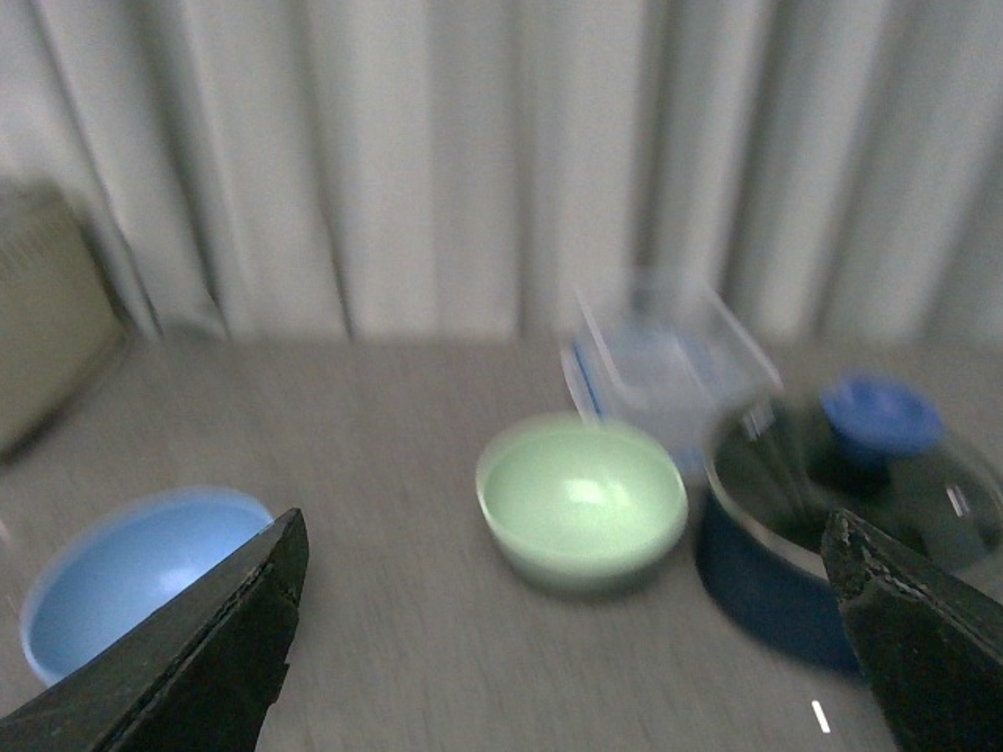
(1) Where would you grab the blue bowl at (148, 552), its right or left side, to pull it in toward the middle of the image?
Solution: right
(2) Suppose a robot must pull the blue bowl at (148, 552), not push it, so it ends up further off-centre in the image. Which side of the blue bowl at (148, 552) should the gripper hold, left or right?
Solution: left
